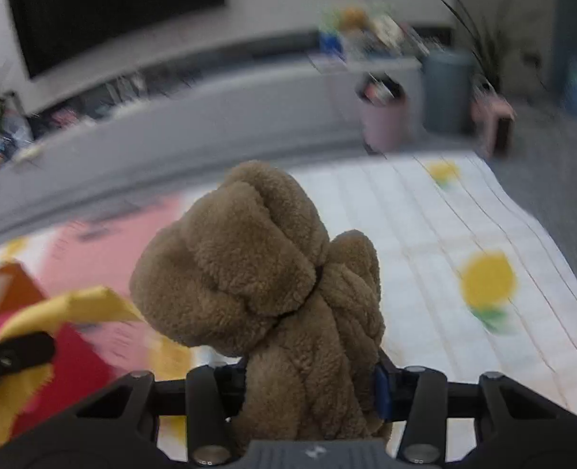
**Question:** How much distance lies between the surface at <431, 9> and the surface at <224, 155>, point to point, in meters? Answer in JSON.
**Answer:** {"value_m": 1.33}

**Question:** brown plush toy visible? Answer in JSON.
**Answer:** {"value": true}

**Question:** Give the depth of the surface at <389, 175> relative to the camera. Answer in meters. Answer in JSON.
**Answer:** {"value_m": 0.53}

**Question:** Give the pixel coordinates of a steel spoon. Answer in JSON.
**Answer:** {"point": null}

